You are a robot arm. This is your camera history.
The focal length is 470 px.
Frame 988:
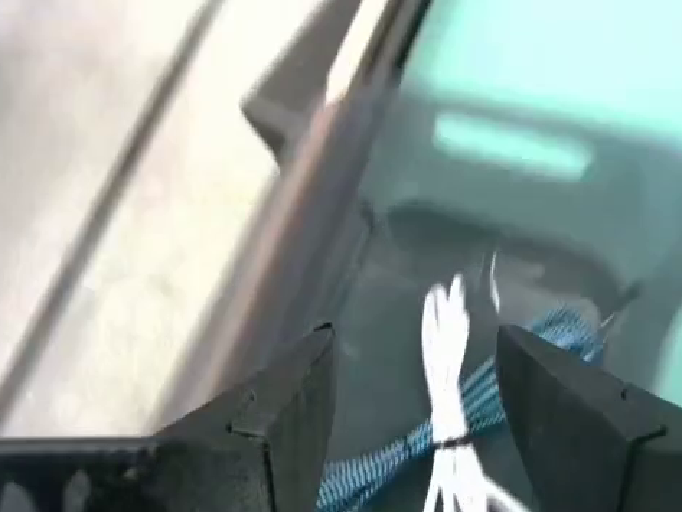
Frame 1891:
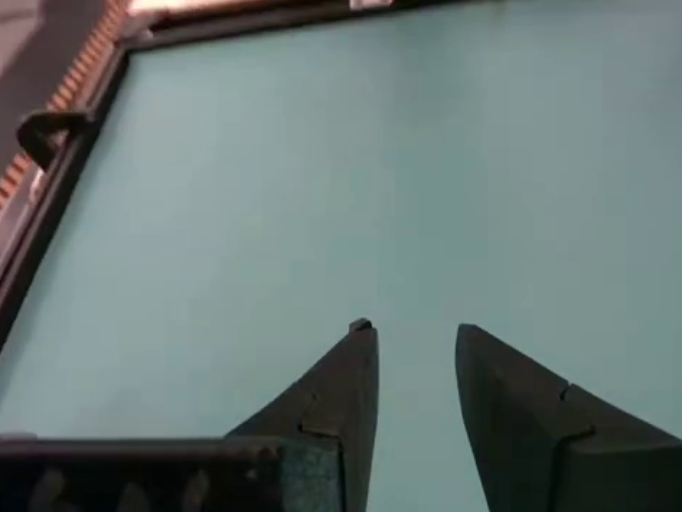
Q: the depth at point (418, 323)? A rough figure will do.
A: 32 cm.
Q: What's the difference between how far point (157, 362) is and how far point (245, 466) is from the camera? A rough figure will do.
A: 31 cm.
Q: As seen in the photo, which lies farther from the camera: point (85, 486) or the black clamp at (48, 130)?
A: The black clamp at (48, 130).
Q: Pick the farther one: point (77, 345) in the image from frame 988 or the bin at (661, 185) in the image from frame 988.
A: Point (77, 345) in the image from frame 988.
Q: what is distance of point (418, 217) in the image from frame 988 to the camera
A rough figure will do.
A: 23 cm.
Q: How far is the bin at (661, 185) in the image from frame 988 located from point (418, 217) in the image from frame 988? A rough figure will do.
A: 11 cm.
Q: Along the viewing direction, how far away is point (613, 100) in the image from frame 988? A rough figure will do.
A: 22 cm.
